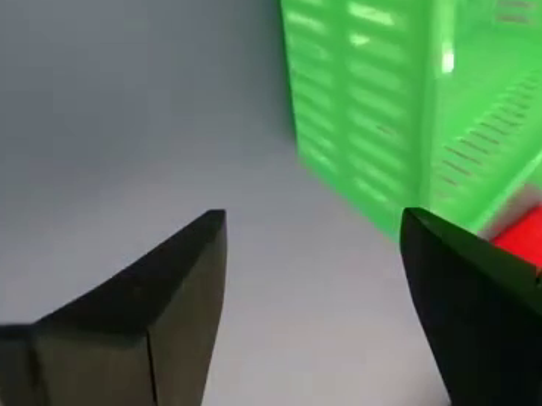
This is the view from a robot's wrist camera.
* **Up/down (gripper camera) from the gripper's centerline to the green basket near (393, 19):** Up
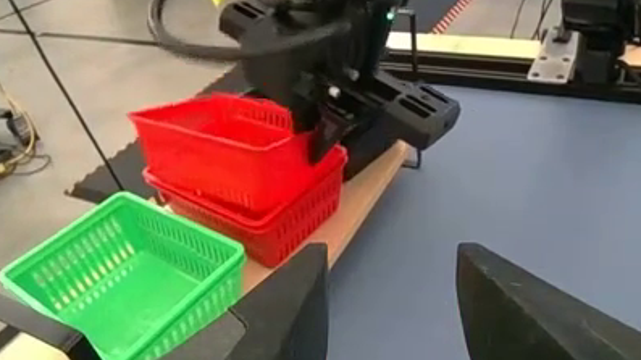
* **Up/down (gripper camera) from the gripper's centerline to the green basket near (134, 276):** Down
